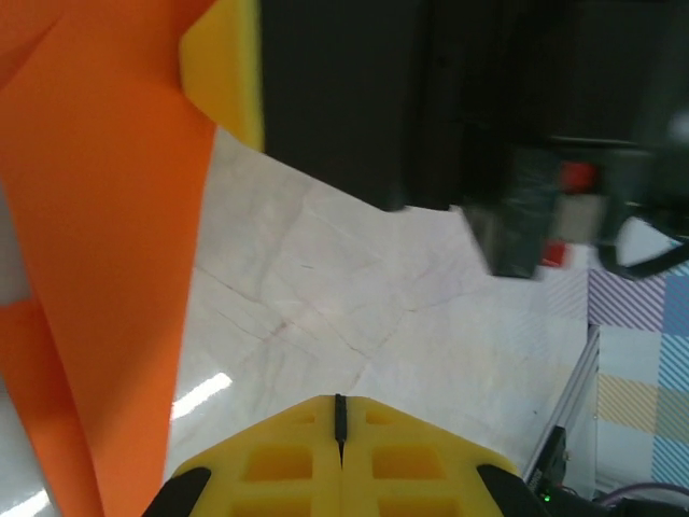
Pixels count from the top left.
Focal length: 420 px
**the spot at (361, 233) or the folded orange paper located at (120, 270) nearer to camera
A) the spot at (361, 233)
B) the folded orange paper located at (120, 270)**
B) the folded orange paper located at (120, 270)

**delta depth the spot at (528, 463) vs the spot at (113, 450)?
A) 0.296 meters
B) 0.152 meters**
A) 0.296 meters

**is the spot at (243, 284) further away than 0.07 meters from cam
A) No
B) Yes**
B) Yes

